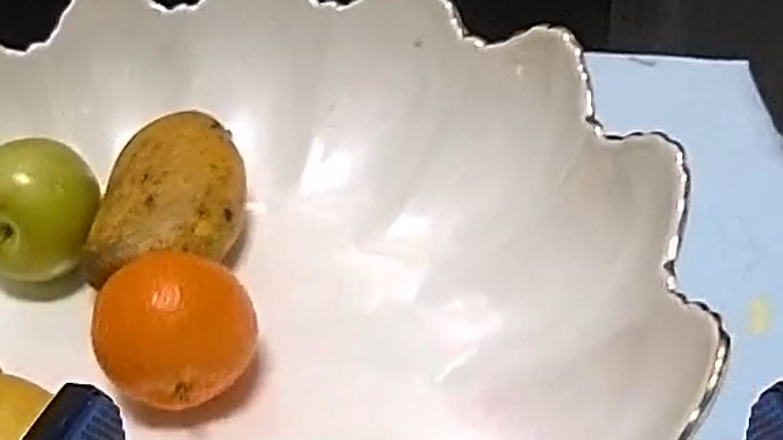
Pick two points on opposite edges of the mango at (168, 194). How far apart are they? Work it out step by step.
Actual size ≈ 5.0 cm
Edge pixels: (98, 206), (246, 181)
Size in the image = √((246 - 98)² + (206 - 181)²) = 150 px
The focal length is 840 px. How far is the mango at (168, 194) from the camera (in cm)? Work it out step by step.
Distance from the camera = focal length · actual size / size in the image = 840 · 5.0 / 150 = 28.0 cm
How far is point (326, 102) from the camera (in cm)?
31.1
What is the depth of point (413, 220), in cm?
28.8
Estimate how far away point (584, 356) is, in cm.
21.8
